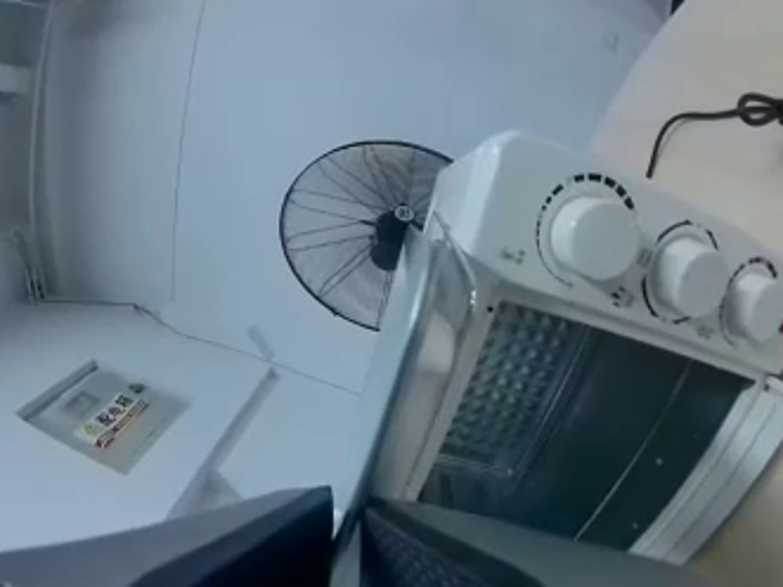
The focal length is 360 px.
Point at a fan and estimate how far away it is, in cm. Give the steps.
Location: (348, 230)
Opposite edges: (315, 299), (384, 141)
Size in pixels = √((384 − 315)² + (299 − 141)²) = 172 px
Actual size ≈ 56.5 cm
Distance from the camera = focal length × actual size ÷ size in pixels = 360 × 56.5 ÷ 172 = 118.3 cm
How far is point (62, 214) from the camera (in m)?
1.679
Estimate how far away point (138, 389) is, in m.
1.412
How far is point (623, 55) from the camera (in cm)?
106.7
